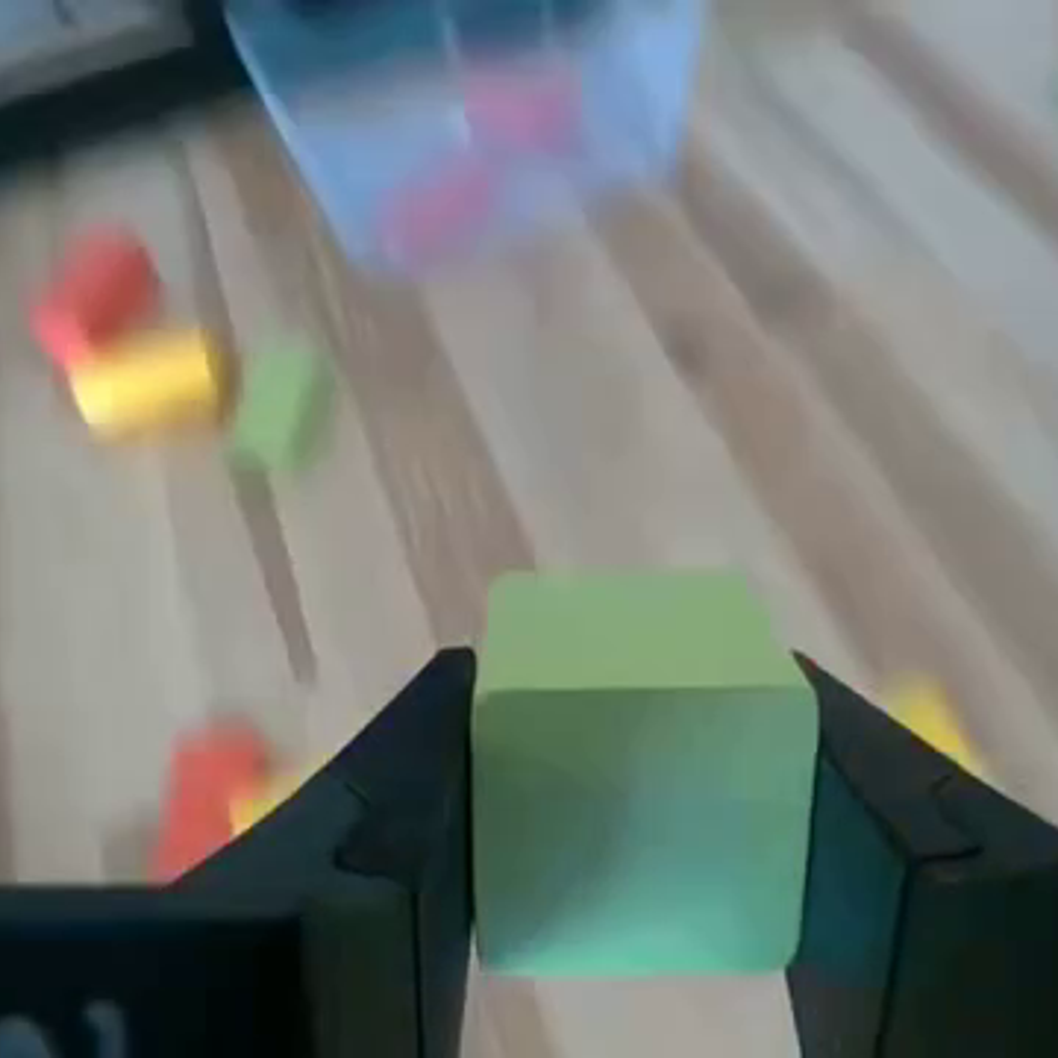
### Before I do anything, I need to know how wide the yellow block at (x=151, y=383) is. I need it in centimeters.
roughly 3.8 cm

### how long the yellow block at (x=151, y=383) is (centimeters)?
It's 6.5 cm long.

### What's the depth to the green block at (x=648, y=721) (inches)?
Depth: 3.2 in.

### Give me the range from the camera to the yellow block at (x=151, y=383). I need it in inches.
It's roughly 16.0 in from the lens.

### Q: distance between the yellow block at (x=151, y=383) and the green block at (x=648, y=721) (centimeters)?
About 37.3 cm apart.

